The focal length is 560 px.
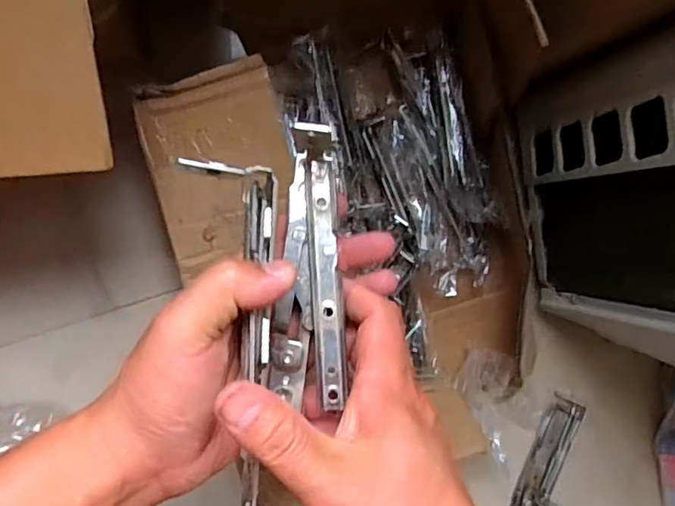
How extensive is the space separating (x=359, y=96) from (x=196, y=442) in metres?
0.494

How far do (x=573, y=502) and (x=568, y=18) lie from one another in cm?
59.3

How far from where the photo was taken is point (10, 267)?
23.94 inches

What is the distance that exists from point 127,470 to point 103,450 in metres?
0.015

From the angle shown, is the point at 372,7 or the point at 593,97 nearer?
the point at 593,97

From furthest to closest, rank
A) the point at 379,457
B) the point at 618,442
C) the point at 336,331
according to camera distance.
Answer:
the point at 618,442 > the point at 336,331 > the point at 379,457

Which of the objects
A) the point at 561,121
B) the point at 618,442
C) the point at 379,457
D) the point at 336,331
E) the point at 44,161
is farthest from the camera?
the point at 618,442

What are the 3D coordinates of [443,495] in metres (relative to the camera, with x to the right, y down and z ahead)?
(0.046, 0.105, 0.245)

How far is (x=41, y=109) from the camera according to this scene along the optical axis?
14.92 inches

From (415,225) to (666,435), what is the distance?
1.448 ft

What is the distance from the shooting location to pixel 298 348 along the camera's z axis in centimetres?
32.4

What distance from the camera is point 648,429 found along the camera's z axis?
0.746 m

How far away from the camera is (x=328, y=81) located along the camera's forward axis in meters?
0.620

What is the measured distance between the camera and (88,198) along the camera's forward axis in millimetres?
620

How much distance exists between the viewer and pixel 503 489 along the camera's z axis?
0.727 meters

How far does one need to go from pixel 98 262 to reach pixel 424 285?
37.3cm

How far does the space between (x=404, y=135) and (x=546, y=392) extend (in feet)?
1.236

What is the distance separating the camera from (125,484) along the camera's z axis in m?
0.265

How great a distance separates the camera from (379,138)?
653 mm

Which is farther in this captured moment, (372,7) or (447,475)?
(372,7)

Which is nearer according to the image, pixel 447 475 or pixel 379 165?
pixel 447 475

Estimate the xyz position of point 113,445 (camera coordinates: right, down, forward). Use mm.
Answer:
(-105, 90, 260)

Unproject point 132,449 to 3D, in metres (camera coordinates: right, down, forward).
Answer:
(-0.095, 0.092, 0.260)
